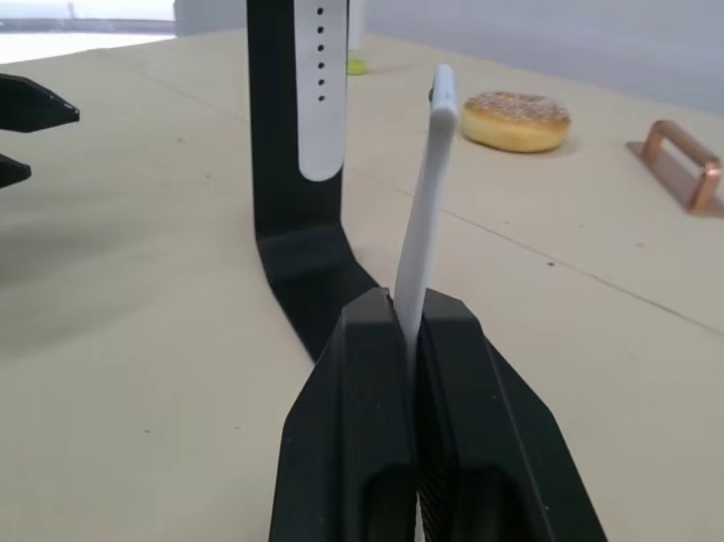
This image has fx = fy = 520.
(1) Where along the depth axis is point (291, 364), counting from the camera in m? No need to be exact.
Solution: 0.23 m.
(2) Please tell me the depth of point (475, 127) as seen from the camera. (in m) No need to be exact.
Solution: 0.45 m.
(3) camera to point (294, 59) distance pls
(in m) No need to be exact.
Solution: 0.22 m.
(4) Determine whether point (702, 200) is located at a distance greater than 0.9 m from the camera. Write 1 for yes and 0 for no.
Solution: 0
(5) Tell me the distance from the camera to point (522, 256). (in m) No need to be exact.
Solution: 0.31 m.
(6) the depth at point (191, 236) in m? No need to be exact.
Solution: 0.30 m.
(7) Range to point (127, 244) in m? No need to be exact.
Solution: 0.29 m.
